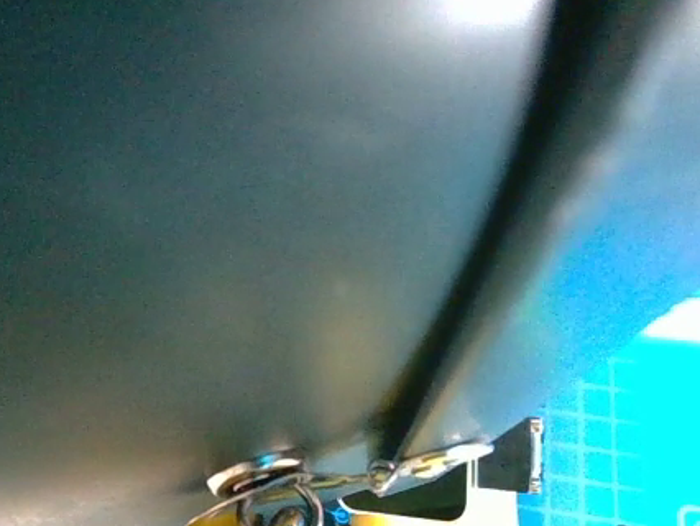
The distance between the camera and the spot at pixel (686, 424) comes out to 73.4 cm.
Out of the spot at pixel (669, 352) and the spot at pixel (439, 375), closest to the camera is the spot at pixel (439, 375).
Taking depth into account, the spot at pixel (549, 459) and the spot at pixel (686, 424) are 16.0 cm apart.
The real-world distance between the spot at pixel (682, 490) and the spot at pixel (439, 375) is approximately 74.5 cm.
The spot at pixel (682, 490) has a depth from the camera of 69.5 cm.
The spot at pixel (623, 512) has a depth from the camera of 68.3 cm.
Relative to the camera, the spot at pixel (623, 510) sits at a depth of 68.4 cm.
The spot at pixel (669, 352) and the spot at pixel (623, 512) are 20.4 cm apart.
